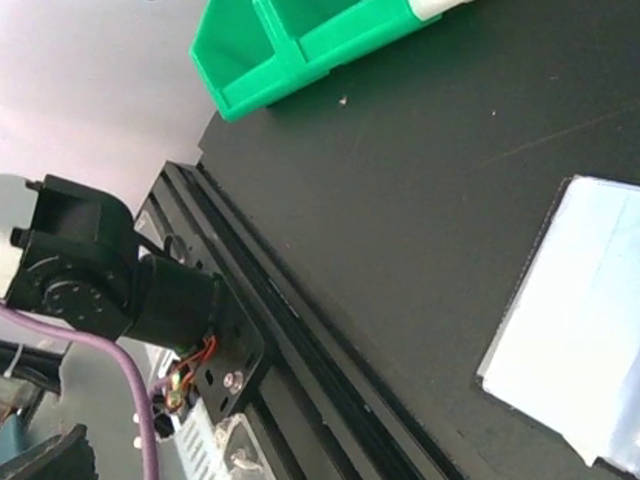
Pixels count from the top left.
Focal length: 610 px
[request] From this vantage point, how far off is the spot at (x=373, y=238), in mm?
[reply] roughly 358 mm
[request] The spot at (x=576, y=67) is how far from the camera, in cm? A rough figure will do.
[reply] roughly 28 cm
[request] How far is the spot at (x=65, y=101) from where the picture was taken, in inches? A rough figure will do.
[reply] roughly 26 in
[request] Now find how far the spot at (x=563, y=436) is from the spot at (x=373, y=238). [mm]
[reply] roughly 174 mm
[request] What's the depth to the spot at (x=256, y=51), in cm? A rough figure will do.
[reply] roughly 55 cm
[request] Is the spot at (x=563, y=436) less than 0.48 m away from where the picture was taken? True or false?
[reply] true
